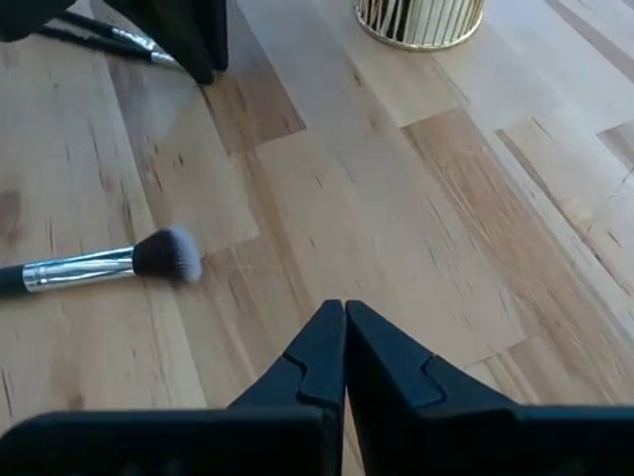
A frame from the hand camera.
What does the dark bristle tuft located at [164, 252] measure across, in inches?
1.1 inches.
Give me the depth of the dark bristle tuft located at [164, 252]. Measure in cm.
18.0 centimetres.
